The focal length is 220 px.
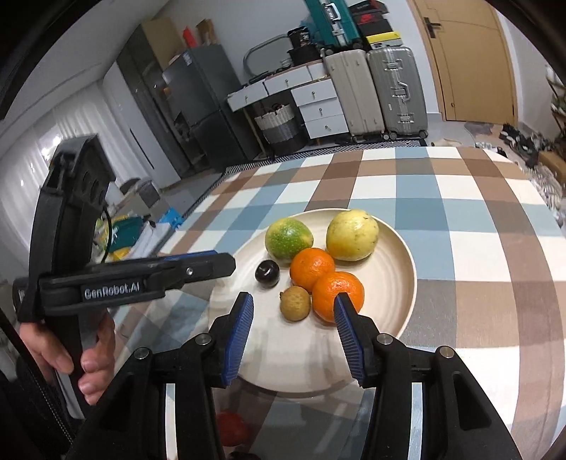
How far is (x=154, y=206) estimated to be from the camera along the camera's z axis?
5.392ft

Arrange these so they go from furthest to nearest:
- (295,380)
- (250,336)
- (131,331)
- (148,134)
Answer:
(148,134)
(131,331)
(250,336)
(295,380)

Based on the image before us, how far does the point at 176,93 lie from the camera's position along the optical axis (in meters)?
1.971

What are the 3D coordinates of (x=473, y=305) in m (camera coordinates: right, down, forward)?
(0.156, 0.052, 0.134)

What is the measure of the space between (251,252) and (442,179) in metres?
0.296

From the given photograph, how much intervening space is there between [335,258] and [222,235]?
22.3cm

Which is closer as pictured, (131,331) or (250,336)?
(250,336)

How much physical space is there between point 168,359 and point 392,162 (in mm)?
403

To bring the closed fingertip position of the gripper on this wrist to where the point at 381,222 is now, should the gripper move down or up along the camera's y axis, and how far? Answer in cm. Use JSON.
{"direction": "up", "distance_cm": 6.0}

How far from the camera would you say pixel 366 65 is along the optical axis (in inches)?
48.92

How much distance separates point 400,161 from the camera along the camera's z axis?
33.0 centimetres

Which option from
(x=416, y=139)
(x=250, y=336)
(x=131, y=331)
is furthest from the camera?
(x=416, y=139)

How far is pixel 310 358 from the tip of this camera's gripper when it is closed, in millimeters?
66

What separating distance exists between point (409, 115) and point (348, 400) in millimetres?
2035

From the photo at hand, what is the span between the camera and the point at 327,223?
0.257 m

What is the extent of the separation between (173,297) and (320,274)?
235mm

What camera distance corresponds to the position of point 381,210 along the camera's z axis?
0.263m

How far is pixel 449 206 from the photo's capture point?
0.221m

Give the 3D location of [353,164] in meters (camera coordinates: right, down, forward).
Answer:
(0.113, -0.153, 0.379)

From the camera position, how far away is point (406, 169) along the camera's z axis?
309 mm

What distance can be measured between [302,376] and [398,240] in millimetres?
144

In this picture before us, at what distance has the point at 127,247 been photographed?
683 mm

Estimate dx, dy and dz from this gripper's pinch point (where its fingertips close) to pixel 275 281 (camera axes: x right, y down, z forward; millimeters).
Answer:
(-20, 0, 95)

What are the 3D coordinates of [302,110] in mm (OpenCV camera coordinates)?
(92, -1298, 1804)

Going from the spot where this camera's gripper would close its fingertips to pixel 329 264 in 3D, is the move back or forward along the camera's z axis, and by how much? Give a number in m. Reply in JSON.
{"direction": "forward", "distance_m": 0.059}

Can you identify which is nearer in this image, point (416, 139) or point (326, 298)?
point (326, 298)

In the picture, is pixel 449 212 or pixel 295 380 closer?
pixel 295 380
